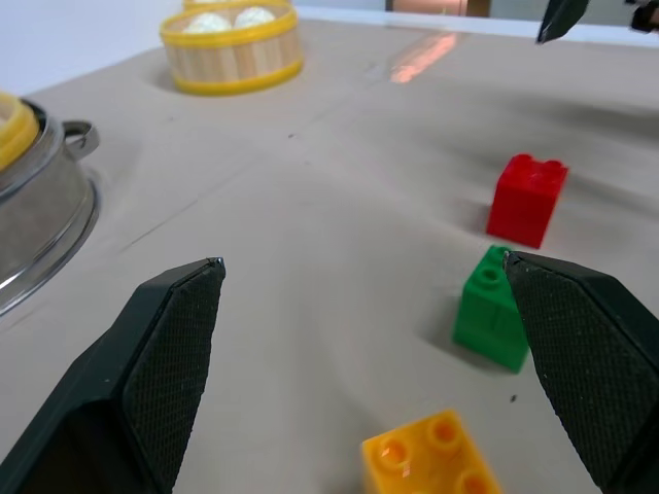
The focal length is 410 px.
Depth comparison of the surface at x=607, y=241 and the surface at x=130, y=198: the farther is the surface at x=130, y=198.
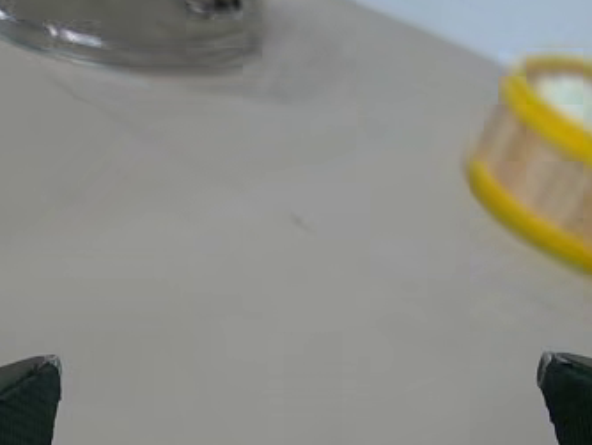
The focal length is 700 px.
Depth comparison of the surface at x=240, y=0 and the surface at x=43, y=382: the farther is the surface at x=240, y=0.
